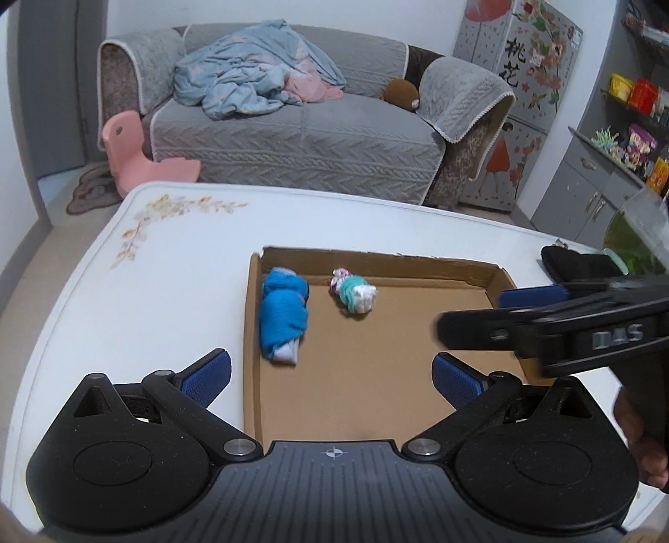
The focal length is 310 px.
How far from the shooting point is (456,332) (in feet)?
0.475

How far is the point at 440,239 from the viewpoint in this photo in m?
0.491

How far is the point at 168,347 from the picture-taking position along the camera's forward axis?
0.906ft

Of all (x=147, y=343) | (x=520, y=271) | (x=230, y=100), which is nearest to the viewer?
(x=147, y=343)

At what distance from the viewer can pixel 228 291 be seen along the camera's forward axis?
34.0cm

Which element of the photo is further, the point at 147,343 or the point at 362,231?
the point at 362,231

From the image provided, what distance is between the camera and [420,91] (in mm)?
1282

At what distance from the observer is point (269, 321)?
0.912 ft

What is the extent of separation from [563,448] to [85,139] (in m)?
2.169

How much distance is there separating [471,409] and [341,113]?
4.183 ft

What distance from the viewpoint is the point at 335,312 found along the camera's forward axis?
13.39 inches

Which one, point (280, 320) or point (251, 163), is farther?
point (251, 163)

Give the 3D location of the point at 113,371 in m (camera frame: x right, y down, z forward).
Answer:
(-0.217, 0.087, 0.242)

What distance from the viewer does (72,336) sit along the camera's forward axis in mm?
250

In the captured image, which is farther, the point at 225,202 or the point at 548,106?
the point at 548,106

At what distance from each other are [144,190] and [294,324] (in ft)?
1.275

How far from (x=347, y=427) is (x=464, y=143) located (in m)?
1.244

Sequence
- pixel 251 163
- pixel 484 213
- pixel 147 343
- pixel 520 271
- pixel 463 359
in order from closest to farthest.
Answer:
1. pixel 147 343
2. pixel 463 359
3. pixel 520 271
4. pixel 251 163
5. pixel 484 213

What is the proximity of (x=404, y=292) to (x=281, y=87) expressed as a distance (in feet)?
3.452

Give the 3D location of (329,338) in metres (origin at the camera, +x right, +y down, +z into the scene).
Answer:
(-0.005, 0.057, 0.315)

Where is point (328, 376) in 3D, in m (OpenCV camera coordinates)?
(-0.005, 0.088, 0.285)

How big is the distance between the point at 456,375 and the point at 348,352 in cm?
20.2

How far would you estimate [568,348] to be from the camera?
7.9 cm
